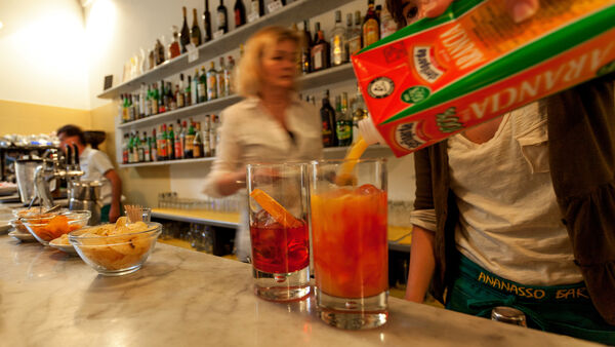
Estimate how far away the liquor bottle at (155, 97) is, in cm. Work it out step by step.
Endpoints: (154, 83), (155, 114)
Actual span ≈ 31.0 cm
Span in the image = √((155 − 154)² + (114 − 83)²) = 31 px
Focal length ≈ 320 px
Depth = focal length × actual span / span in the image = 320 × 31.0 / 31 = 320.0 cm
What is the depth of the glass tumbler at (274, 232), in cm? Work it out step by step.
Endpoints: (279, 163), (280, 301)
Actual span ≈ 20.2 cm
Span in the image = √((280 − 279)² + (301 − 163)²) = 138 px
Depth = focal length × actual span / span in the image = 320 × 20.2 / 138 = 46.8 cm
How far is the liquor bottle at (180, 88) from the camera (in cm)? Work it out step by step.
Endpoints: (180, 73), (181, 107)
Actual span ≈ 30.8 cm
Span in the image = √((181 − 180)² + (107 − 73)²) = 34 px
Depth = focal length × actual span / span in the image = 320 × 30.8 / 34 = 289.9 cm
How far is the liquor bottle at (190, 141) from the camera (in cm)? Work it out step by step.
Endpoints: (191, 121), (187, 158)
Actual span ≈ 32.0 cm
Span in the image = √((191 − 187)² + (158 − 121)²) = 37 px
Depth = focal length × actual span / span in the image = 320 × 32.0 / 37 = 276.8 cm
